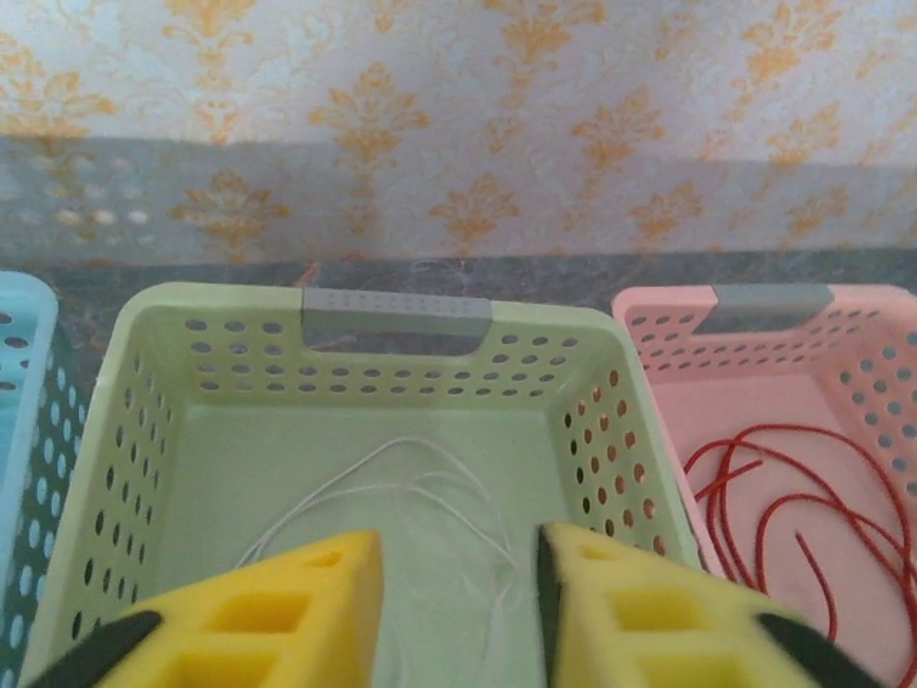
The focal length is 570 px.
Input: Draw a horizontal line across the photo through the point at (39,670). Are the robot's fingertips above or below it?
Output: Above.
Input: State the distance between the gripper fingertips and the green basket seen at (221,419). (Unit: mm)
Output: 212mm.
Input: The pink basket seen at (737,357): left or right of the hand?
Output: Right.
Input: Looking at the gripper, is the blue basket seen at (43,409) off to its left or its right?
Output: Left.
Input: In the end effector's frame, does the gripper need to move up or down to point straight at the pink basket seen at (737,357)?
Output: Down.
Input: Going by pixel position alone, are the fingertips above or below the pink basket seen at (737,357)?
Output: Below.
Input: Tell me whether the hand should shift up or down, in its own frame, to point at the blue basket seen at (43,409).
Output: Down.
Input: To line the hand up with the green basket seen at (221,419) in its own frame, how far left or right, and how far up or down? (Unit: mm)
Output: 116mm left / 79mm down.
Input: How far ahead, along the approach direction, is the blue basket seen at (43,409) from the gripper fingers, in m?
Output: 0.088m.
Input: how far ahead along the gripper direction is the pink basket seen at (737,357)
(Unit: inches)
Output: 9.4in.
